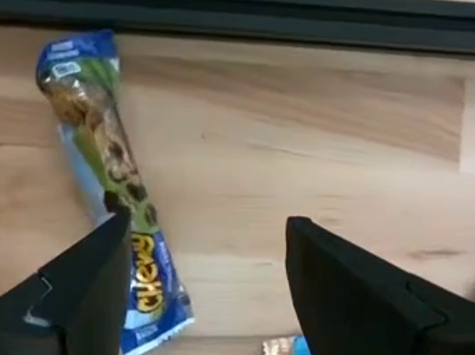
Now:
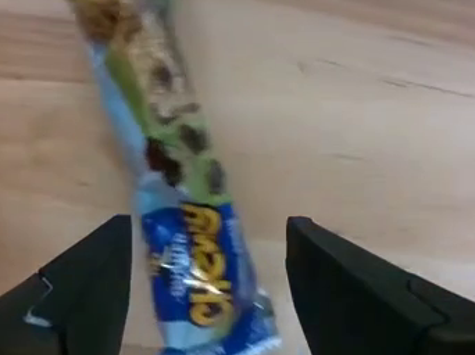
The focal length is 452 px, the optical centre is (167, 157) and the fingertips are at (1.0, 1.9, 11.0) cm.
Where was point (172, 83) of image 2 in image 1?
[123, 157]
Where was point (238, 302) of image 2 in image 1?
[167, 295]
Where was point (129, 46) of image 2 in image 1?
[94, 132]
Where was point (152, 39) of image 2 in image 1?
[109, 128]
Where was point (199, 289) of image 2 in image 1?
[141, 288]
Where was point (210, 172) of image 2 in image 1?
[148, 212]
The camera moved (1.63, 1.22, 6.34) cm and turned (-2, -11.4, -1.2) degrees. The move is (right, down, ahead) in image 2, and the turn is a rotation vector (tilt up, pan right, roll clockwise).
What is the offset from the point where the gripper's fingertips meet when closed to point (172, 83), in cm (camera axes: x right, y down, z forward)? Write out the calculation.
Same point in image 1: (123, 157)
Lens distortion: small
Without the rotation = (123, 157) rotated by (2, 11.4, 1.2) degrees = (213, 141)
Parallax in y = 141 − 83 = 58 px
Pixels from centre = 141 − 157 = -16 px
Depth = (focal length × move down − pixels from centre × move ahead) ÷ parallax = (452 × 1.22 − (-16) × 6.34) ÷ 58 = (551.44 − (-101.44)) ÷ 58 = 652.88 ÷ 58 = 11.3 cm
Right of the camera = (x − centre x) × depth ÷ focal length = (172 − 167) × 11.3 ÷ 452 = 0.1 cm
Down from the camera = (y − centre y) × depth ÷ focal length = (83 − 157) × 11.3 ÷ 452 = -1.9 cm
Offset = (right, down, depth) − fingertips = (0.1, -1.9, 11.3) − (1.0, 1.9, 11.0) = (-0.9, -3.8, 0.3) cm
Is that point where the fingertips would close? no
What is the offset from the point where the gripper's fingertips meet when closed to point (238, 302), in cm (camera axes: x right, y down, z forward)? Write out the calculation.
Same point in image 1: (167, 295)
Lens distortion: small
Without the rotation = (167, 295) rotated by (2, 11.4, 1.2) degrees = (255, 281)
Parallax in y = 281 − 302 = -21 px
Pixels from centre = 281 − 157 = 124 px
Depth = (focal length × move down − pixels from centre × move ahead) ÷ parallax = (452 × 1.22 − 124 × 6.34) ÷ (-21) = (551.44 − 786.16) ÷ (-21) = -234.72 ÷ (-21) = 11.2 cm
Right of the camera = (x − centre x) × depth ÷ focal length = (238 − 167) × 11.2 ÷ 452 = 1.8 cm
Down from the camera = (y − centre y) × depth ÷ focal length = (302 − 157) × 11.2 ÷ 452 = 3.6 cm
Offset = (right, down, depth) − fingertips = (1.8, 3.6, 11.2) − (1.0, 1.9, 11.0) = (0.8, 1.7, 0.2) cm
Is that point where the fingertips would close? maybe
